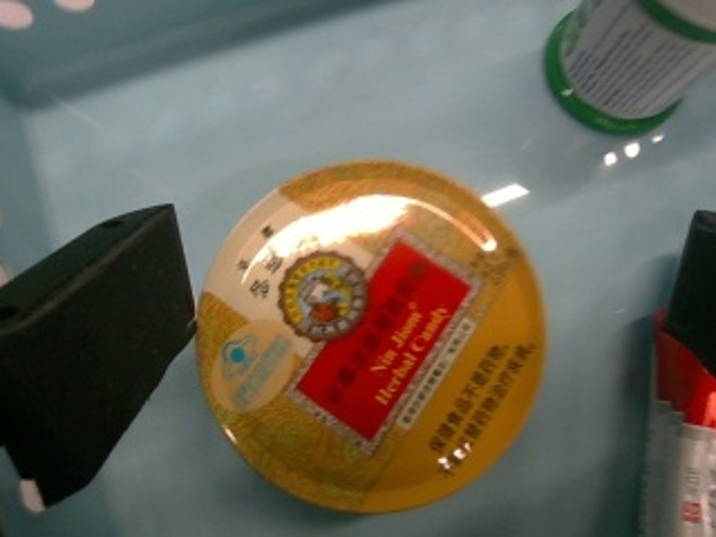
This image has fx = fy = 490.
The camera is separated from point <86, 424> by 2.7 inches.
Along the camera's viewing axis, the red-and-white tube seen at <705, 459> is 3.6 inches out.
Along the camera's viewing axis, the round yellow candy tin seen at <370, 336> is 3.8 inches out.
